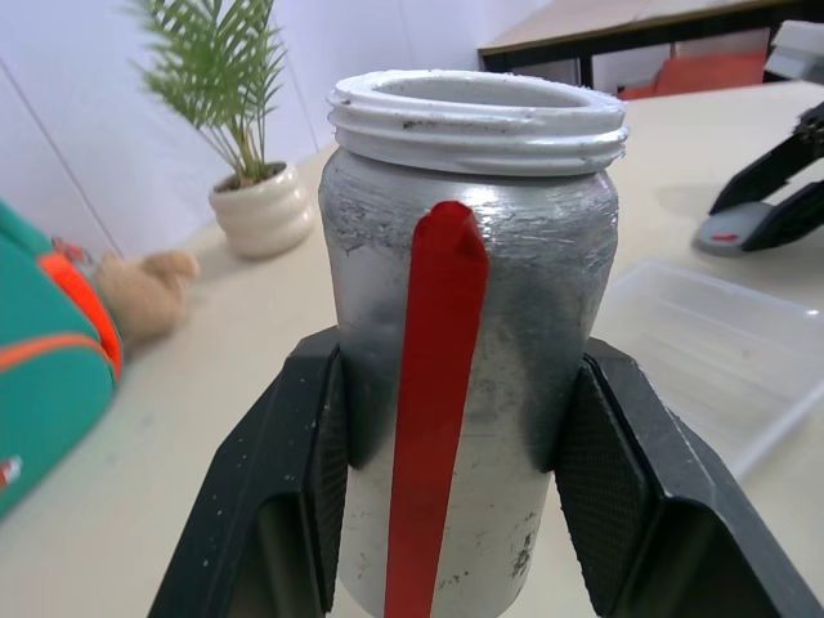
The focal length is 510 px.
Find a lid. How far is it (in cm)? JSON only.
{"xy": [447, 121], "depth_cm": 5.9}
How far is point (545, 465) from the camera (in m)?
0.09
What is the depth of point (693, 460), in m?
0.06
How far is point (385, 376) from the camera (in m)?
0.07
